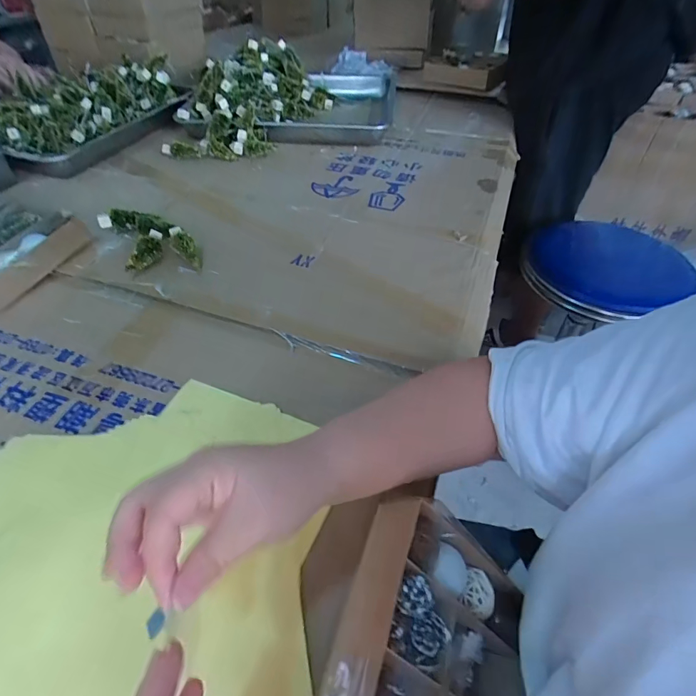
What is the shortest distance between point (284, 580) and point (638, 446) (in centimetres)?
23.9

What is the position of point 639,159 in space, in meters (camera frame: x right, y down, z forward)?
(0.829, -0.537, 1.199)

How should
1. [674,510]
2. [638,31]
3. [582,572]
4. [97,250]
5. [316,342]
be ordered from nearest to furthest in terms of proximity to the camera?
[674,510], [582,572], [316,342], [97,250], [638,31]

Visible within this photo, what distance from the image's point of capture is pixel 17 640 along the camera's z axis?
27.5 cm

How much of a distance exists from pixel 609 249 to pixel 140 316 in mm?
855

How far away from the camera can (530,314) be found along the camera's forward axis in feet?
4.822

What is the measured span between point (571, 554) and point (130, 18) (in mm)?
1313

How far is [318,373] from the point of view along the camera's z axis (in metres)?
0.457

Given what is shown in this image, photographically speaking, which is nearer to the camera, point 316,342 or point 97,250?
point 316,342

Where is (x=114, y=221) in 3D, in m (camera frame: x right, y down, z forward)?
(-0.344, -0.186, 0.620)

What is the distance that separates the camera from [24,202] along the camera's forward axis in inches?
27.17

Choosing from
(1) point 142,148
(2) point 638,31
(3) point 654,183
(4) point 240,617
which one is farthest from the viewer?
(3) point 654,183

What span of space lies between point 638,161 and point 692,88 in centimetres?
32.6

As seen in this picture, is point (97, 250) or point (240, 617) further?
point (97, 250)

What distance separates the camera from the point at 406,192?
2.383 feet

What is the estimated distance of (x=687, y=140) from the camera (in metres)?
1.188

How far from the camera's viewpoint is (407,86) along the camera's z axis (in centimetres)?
104.7

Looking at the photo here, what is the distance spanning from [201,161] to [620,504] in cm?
84.7

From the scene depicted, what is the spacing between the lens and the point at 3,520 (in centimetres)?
33.2

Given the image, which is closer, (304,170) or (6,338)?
(6,338)

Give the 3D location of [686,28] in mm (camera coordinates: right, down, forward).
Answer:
(609, -574, 758)

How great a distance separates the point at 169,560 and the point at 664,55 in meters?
1.106

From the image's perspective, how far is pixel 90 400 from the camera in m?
0.423
